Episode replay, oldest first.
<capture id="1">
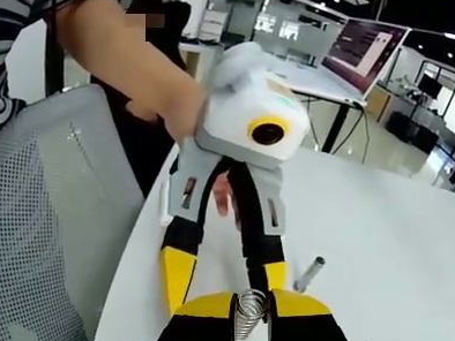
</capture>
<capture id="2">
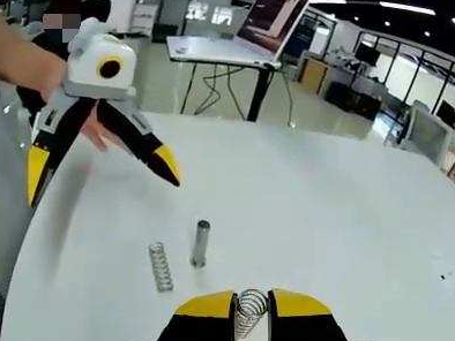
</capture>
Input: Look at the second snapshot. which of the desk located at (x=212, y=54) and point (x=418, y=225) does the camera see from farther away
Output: the desk located at (x=212, y=54)
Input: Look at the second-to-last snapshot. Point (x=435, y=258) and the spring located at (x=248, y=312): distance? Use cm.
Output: 46.2 cm
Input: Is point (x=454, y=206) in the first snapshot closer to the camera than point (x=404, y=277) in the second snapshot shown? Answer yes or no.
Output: no
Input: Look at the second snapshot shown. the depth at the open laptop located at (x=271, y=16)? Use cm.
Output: 58.8 cm
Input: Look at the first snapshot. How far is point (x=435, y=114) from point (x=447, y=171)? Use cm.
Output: 126.7 cm
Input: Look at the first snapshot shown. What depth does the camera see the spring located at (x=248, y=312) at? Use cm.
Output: 11.0 cm
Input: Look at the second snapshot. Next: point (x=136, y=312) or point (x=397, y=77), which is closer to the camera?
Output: point (x=136, y=312)
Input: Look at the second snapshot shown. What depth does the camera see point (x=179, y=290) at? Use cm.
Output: 20.6 cm
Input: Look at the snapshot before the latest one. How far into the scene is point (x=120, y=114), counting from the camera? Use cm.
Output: 96.0 cm
